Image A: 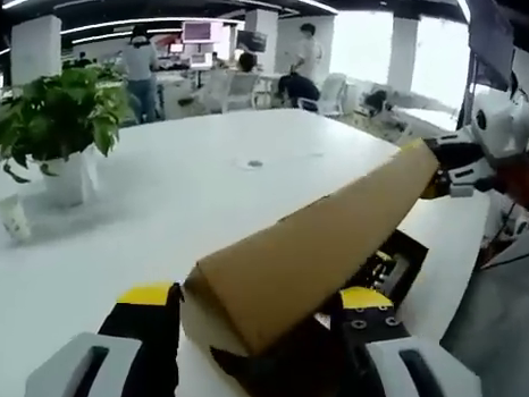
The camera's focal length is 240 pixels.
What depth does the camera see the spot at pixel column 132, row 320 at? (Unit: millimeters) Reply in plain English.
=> It's roughly 73 millimeters from the lens.
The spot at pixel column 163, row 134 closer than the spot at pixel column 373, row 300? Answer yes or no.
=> No.
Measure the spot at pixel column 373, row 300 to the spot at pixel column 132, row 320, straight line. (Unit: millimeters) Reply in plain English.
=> approx 101 millimeters
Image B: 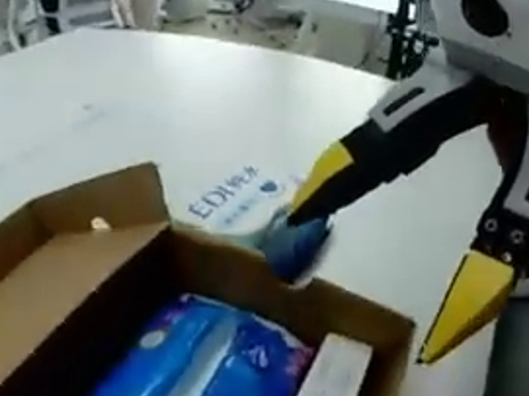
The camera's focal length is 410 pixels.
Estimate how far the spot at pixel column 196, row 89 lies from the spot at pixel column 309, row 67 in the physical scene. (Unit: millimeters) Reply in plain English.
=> Around 275 millimeters, point to point.
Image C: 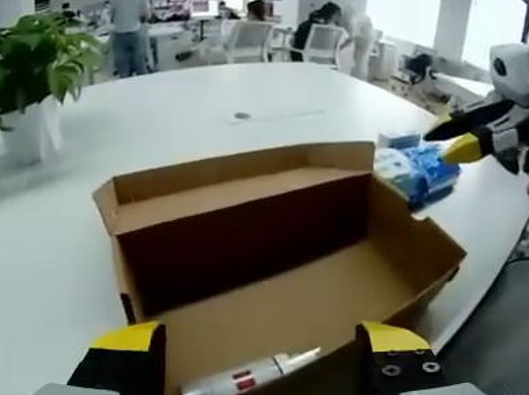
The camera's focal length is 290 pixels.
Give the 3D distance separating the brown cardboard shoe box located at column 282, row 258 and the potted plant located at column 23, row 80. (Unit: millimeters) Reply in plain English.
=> 516 millimeters or so.
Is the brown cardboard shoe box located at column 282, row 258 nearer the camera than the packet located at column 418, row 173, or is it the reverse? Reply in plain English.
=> The brown cardboard shoe box is nearer the lens.
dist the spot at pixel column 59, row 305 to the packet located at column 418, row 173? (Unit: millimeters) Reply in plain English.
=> Somewhere around 513 millimeters.
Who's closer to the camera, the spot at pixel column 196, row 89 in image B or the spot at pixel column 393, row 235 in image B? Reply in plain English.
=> Pretty sure it's the spot at pixel column 393, row 235 in image B.
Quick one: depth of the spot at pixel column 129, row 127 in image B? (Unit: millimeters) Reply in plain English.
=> 540 millimeters or so.
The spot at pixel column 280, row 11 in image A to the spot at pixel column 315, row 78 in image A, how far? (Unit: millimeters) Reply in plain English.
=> They're about 4092 millimeters apart.
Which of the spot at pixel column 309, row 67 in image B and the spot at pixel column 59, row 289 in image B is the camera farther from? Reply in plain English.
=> Looks like the spot at pixel column 309, row 67 in image B.
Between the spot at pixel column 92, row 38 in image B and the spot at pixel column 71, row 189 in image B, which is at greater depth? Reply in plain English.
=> That would be the spot at pixel column 92, row 38 in image B.
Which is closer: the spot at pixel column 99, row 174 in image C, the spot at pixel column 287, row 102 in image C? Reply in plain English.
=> Going with the spot at pixel column 99, row 174 in image C.
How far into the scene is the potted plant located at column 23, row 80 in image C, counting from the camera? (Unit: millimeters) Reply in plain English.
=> The potted plant located at column 23, row 80 in image C sits about 339 millimeters away.
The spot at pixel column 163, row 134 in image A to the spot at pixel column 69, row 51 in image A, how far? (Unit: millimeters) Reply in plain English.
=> 6289 millimeters or so.
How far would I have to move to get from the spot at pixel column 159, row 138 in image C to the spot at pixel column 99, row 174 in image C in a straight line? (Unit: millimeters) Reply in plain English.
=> I'd say 154 millimeters.
